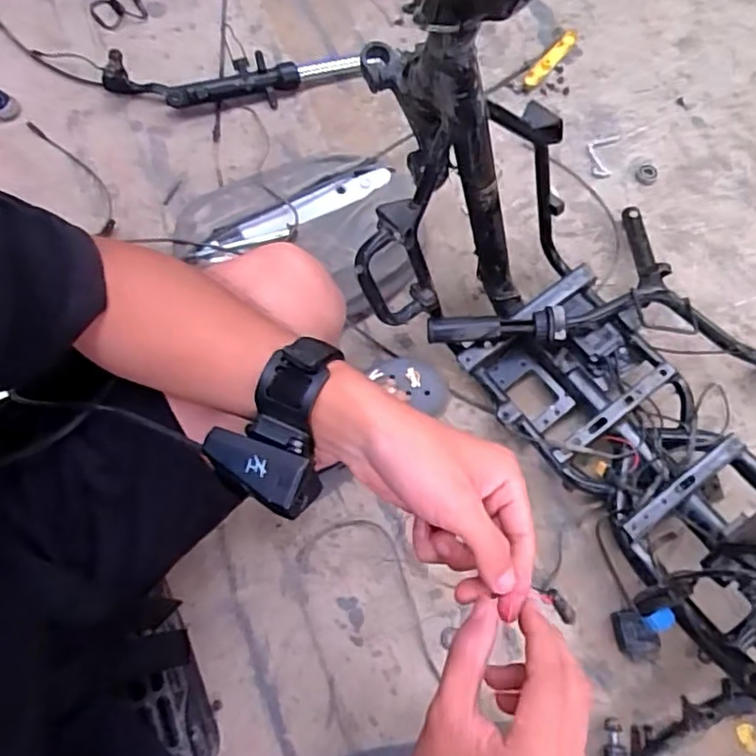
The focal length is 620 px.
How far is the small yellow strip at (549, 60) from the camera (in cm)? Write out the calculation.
Edge pixels: (575, 33), (523, 89)
Real span: about 13.7 cm
Span in the image = sqrt((575 - 523)^2 + (89 - 33)^2) = 76 px
Depth = focal length * real span / span in the image = 620 * 13.7 / 76 = 111.8 cm
